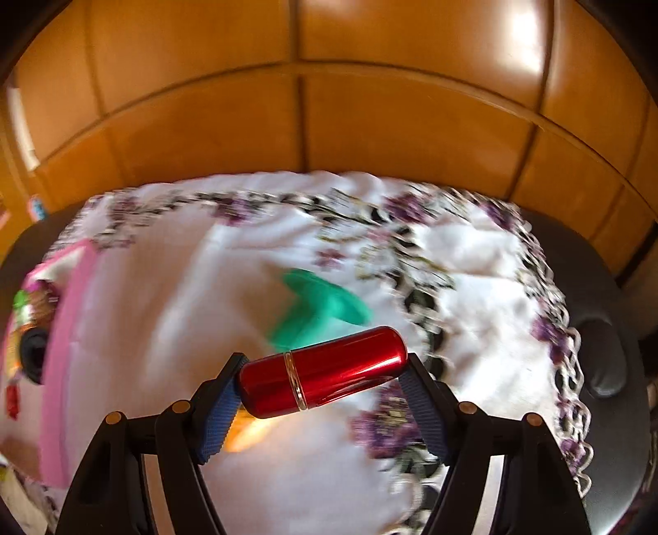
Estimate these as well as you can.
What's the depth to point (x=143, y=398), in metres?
0.143

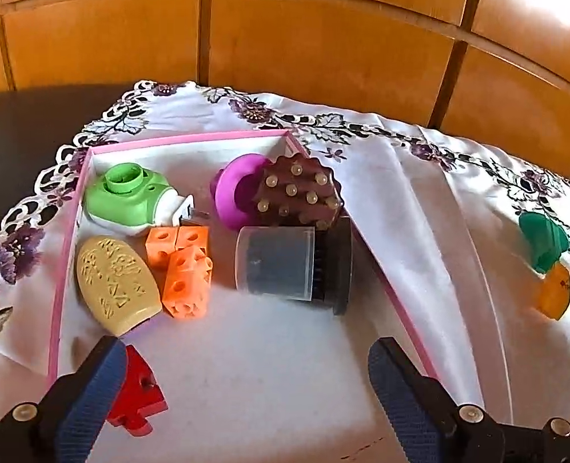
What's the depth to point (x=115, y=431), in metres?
0.137

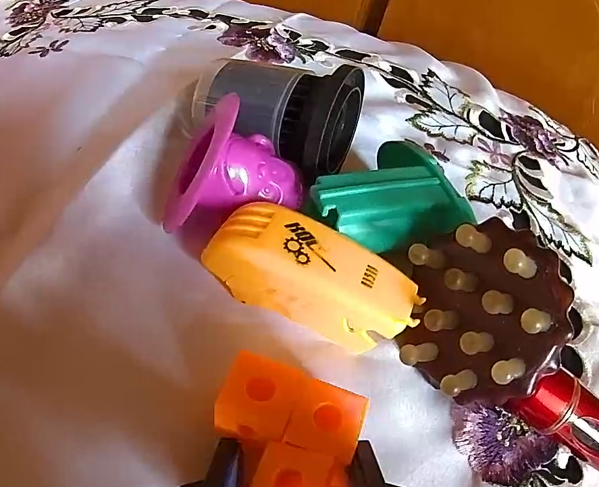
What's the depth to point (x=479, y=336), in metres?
0.113

